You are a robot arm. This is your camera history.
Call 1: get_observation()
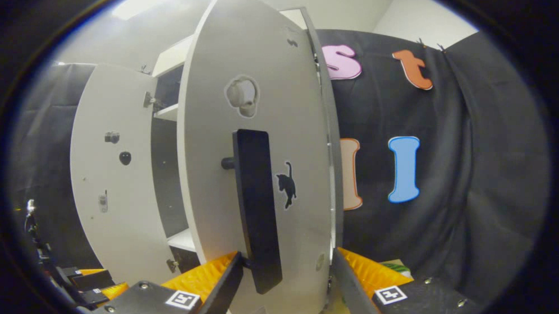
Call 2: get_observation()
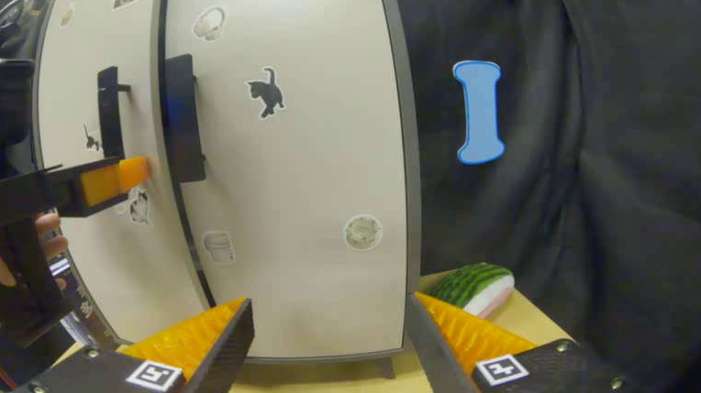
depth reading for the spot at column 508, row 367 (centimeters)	7.0
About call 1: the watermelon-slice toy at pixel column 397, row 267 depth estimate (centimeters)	41.9
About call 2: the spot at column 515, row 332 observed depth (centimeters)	51.2
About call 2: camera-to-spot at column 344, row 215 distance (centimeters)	32.0
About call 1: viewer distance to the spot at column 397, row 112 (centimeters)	59.2
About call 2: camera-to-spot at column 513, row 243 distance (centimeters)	81.2
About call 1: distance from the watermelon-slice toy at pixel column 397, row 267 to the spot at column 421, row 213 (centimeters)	28.9
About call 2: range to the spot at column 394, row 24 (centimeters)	26.1
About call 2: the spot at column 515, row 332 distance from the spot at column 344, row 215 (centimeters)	53.3
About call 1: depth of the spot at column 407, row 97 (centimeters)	57.4
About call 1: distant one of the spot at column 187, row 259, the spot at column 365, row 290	spot at column 187, row 259
